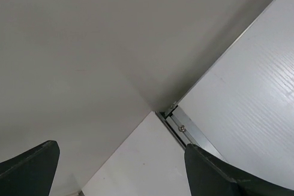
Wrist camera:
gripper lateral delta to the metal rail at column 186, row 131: Right by 0.104 m.
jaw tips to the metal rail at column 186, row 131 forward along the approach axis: 0.164 m.
